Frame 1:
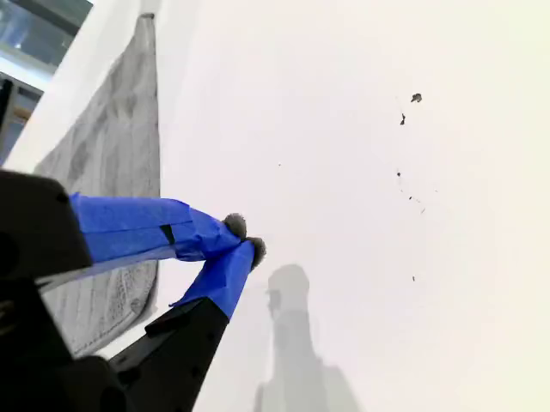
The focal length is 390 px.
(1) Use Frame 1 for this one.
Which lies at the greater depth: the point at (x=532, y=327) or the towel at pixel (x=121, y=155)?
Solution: The towel at pixel (x=121, y=155).
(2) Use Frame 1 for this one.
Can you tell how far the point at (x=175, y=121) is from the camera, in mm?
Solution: 300 mm.
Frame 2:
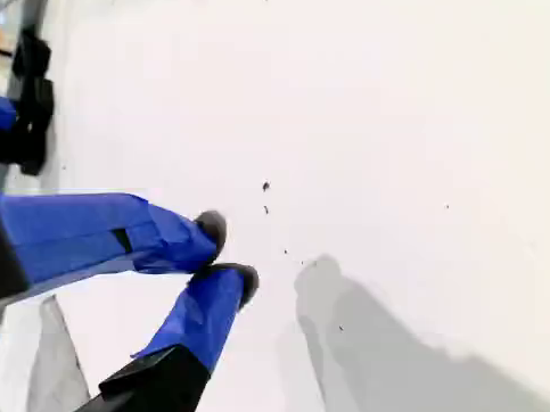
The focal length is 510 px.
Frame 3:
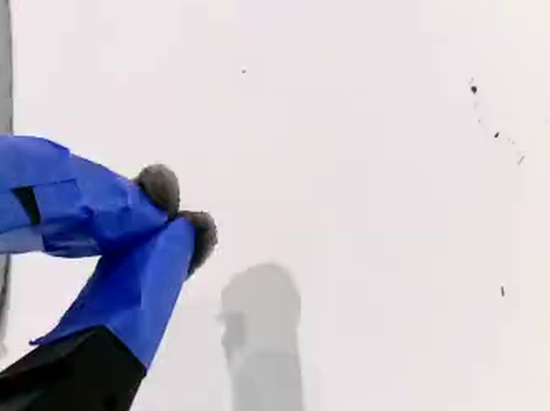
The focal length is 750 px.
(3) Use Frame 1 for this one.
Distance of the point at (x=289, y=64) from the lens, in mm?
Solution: 213 mm.
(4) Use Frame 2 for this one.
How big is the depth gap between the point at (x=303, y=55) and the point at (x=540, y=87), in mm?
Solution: 76 mm.
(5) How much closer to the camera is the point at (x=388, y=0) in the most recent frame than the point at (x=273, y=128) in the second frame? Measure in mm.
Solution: 31 mm.
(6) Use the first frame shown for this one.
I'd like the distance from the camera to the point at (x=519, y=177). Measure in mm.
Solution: 114 mm.
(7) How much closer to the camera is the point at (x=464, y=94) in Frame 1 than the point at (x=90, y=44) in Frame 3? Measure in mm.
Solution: 117 mm.
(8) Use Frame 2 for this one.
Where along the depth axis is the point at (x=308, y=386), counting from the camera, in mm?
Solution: 156 mm.
